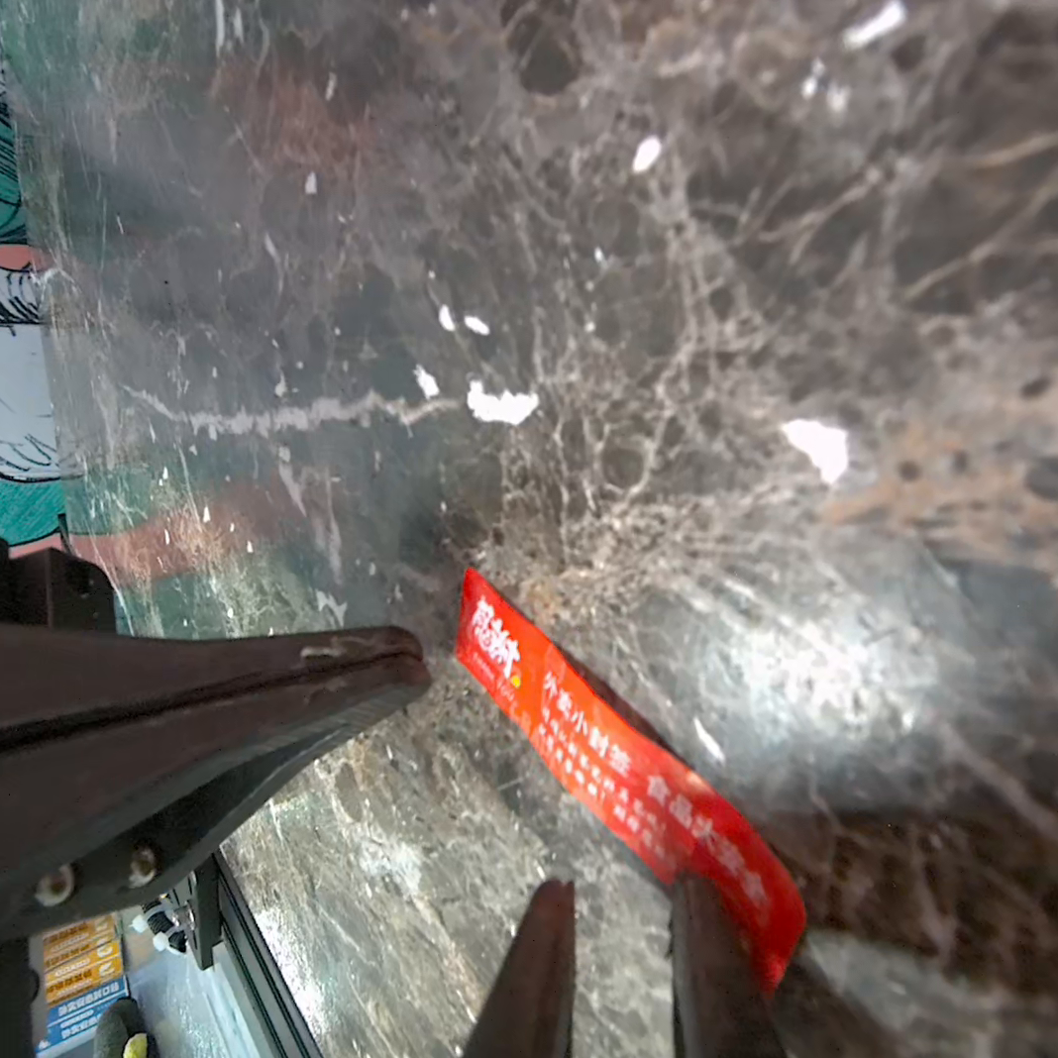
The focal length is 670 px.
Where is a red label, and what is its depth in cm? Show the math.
Position in the image: (617, 762)
Edges: (461, 604), (796, 948)
Apparent size = √((796 − 461)² + (948 − 604)²) = 480 px
Real size ≈ 7.6 cm
Distance = focal length × real size ÷ apparent size = 670 × 7.6 ÷ 480 = 10.6 cm
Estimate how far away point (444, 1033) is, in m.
0.165
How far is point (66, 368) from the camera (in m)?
0.415
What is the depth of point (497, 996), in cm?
7.1
